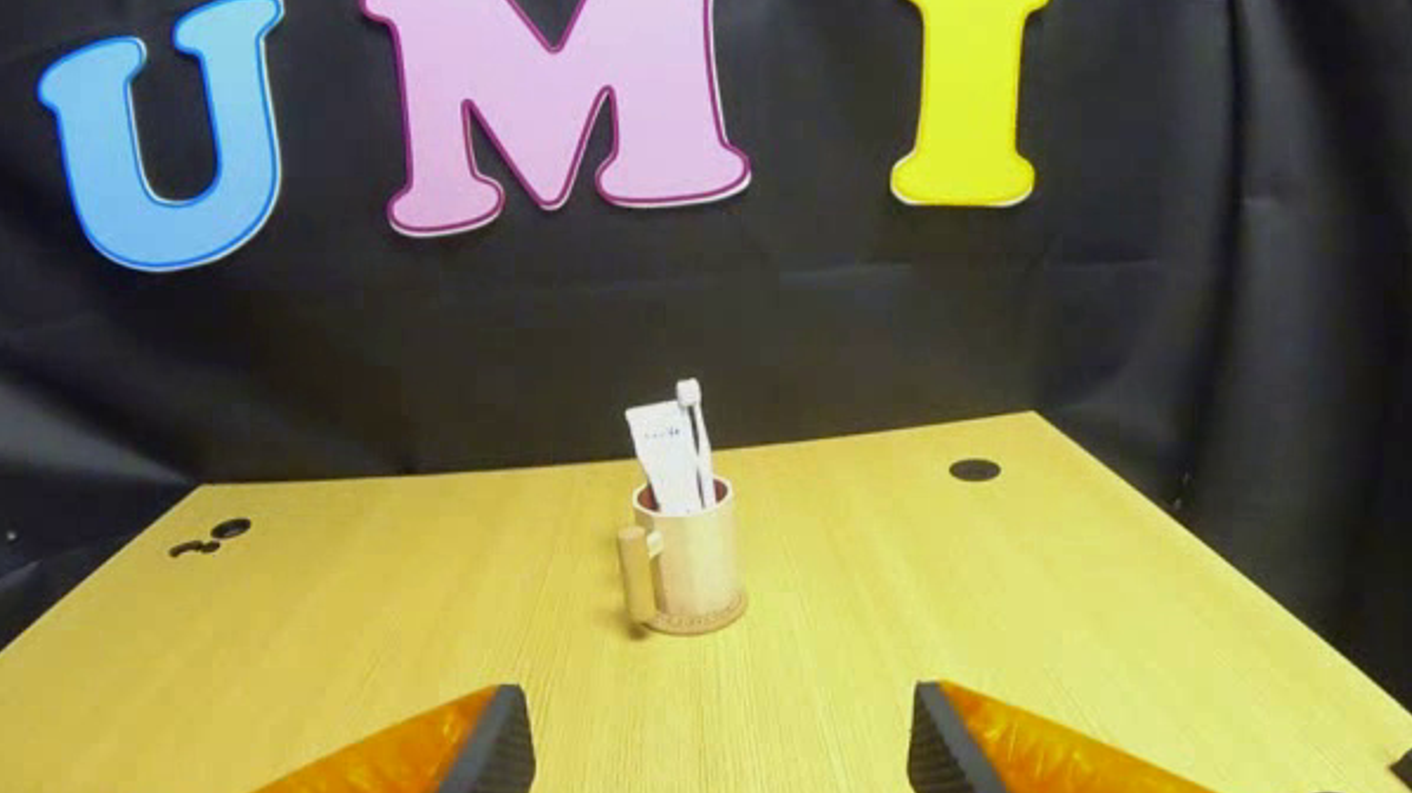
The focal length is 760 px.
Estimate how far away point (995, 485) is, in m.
0.73
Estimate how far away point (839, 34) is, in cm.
68.2
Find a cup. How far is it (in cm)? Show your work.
Position in the image: (676, 551)
Edge pixels: (619, 563), (734, 551)
Span in the image = sqrt((734 - 619)^2 + (563 - 551)^2) = 116 px
Real span: about 8.5 cm
Distance = focal length * real span / span in the image = 760 * 8.5 / 116 = 55.7 cm
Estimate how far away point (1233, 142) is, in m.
0.73
